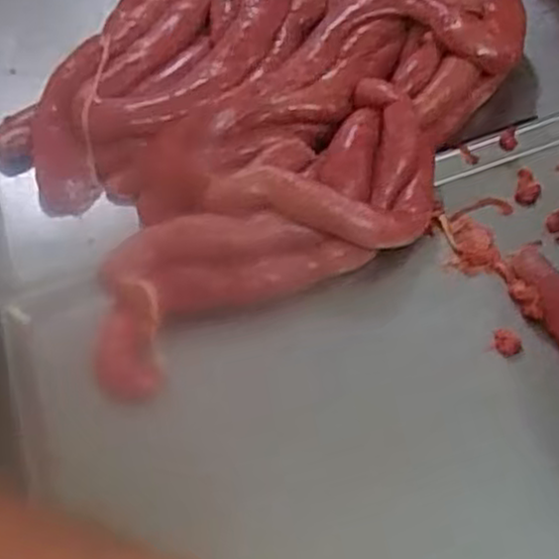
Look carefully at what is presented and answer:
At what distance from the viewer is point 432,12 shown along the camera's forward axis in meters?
0.62

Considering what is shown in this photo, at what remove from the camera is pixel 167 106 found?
625 millimetres

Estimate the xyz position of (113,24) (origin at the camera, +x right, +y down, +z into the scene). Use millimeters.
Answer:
(-144, -222, 677)

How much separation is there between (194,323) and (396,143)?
192 millimetres

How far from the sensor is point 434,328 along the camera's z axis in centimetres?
53.3

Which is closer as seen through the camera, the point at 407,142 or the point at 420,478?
the point at 420,478

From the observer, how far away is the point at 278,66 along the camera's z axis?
0.63m

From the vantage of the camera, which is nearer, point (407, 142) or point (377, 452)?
point (377, 452)

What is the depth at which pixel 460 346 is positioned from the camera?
1.728 ft

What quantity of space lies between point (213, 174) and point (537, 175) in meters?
0.25

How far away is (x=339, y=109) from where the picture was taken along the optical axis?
23.62 inches

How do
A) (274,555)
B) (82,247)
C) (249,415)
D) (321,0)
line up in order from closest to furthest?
(274,555), (249,415), (82,247), (321,0)

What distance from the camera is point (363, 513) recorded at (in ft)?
1.57

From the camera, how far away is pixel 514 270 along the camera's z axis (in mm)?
545

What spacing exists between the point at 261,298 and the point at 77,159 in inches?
7.94

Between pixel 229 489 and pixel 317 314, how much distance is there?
0.13 m

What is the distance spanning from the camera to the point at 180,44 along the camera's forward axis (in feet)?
2.20

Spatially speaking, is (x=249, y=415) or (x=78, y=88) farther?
(x=78, y=88)

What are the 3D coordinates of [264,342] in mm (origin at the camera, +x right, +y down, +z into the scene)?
(-10, 42, 535)

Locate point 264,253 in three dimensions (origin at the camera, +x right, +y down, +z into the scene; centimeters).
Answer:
(-1.1, -1.8, 54.7)

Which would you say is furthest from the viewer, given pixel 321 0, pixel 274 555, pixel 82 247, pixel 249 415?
pixel 321 0

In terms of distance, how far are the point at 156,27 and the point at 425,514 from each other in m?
0.46

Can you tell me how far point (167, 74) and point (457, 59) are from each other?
0.24m
